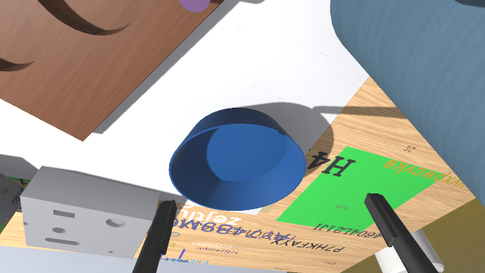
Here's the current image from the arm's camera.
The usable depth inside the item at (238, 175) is 25 millimetres.
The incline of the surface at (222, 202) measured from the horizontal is 71°.
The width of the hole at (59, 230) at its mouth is 11 millimetres.
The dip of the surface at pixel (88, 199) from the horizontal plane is 90°.
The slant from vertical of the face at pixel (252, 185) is 19°.
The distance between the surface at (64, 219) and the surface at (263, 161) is 176 millimetres.
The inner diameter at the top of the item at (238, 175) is 96 millimetres.
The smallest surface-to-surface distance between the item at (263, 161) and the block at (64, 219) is 49 millimetres.
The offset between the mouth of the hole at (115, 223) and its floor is 3 millimetres.
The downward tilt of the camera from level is 47°.
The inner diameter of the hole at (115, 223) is 16 millimetres.
